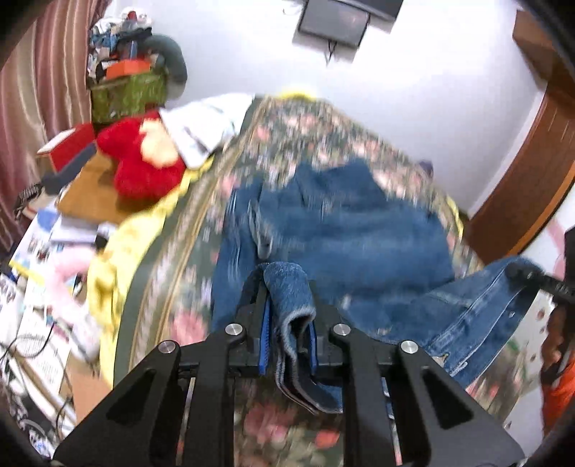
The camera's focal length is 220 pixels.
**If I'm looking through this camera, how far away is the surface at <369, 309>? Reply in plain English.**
The distance from the camera to the surface at <369, 309> is 12.3in.

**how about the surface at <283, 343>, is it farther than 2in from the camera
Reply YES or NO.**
YES.

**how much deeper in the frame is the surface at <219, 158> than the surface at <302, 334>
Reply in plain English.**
From the viewpoint, the surface at <219, 158> is farther than the surface at <302, 334> by approximately 15.7in.

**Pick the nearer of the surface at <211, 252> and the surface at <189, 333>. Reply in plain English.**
Comparing the surface at <211, 252> with the surface at <189, 333>, the nearer to the camera is the surface at <189, 333>.

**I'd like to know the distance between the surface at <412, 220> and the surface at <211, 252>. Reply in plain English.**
From the surface at <412, 220> to the surface at <211, 252> it is 15.7in.

